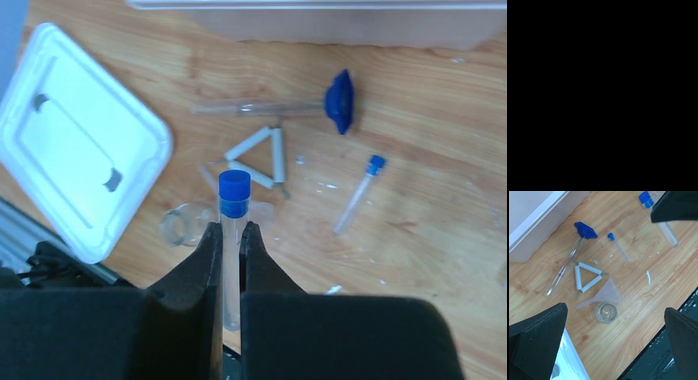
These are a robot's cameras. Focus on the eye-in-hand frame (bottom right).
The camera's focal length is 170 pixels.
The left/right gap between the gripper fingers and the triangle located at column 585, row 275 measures 71 mm left.
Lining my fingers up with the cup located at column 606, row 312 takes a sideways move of 22 mm left.
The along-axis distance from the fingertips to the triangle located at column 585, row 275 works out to 186 mm.
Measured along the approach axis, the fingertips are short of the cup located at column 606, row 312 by 114 mm.
